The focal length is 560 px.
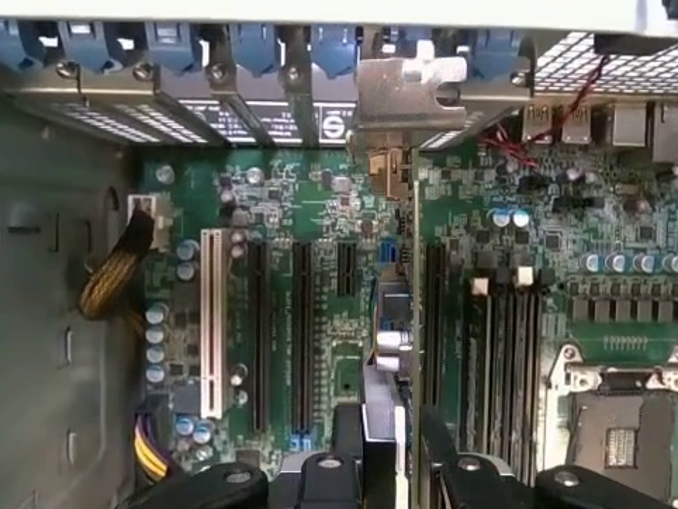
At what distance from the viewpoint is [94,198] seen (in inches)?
8.86

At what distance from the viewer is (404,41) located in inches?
5.72

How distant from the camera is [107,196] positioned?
0.238m

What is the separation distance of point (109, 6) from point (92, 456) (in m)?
0.184

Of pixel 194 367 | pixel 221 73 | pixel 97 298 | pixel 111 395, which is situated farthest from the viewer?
pixel 194 367

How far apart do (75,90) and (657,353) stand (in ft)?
0.888

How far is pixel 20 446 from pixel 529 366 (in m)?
0.210

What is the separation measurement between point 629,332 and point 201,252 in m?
0.206

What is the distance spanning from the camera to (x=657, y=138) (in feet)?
0.756

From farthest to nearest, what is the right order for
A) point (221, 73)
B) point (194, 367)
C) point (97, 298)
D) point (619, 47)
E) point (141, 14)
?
point (194, 367) → point (97, 298) → point (221, 73) → point (619, 47) → point (141, 14)

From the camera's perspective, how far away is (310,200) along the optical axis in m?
0.259

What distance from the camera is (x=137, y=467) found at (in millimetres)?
234

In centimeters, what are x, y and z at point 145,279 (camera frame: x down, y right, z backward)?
(1.2, -9.1, -26.0)

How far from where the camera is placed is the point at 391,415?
0.134m

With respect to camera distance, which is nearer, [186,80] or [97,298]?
[186,80]

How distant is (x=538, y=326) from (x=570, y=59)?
0.425 feet

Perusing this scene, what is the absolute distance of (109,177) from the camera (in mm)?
238

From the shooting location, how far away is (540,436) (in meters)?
0.264

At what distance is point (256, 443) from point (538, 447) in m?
0.135

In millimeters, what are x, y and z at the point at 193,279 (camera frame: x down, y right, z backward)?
(11, -67, -256)

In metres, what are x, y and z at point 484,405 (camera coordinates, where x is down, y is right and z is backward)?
(0.072, 0.069, -0.262)

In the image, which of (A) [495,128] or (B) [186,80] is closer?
(B) [186,80]

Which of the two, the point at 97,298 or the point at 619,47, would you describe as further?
the point at 97,298
